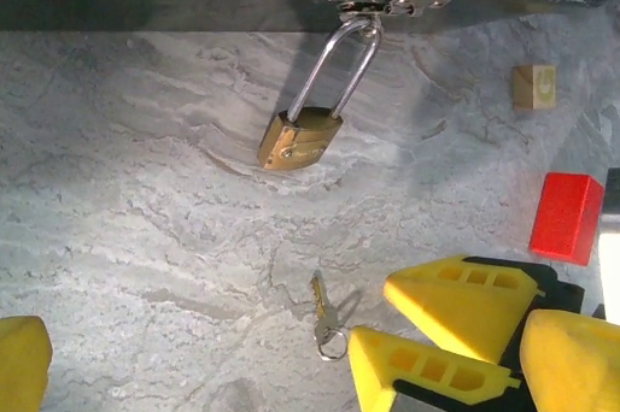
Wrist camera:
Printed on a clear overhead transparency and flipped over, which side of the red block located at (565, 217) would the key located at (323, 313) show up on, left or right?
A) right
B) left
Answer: A
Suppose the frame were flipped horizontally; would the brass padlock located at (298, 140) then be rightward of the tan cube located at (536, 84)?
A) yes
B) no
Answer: A
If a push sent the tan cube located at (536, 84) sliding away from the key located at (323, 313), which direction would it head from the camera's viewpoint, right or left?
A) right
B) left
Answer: A
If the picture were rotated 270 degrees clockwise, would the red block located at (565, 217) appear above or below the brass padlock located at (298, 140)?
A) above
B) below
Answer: A
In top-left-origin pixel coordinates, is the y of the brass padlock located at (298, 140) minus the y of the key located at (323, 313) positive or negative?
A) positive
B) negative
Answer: B
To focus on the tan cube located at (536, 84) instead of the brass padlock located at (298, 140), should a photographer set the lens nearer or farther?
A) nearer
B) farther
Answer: B
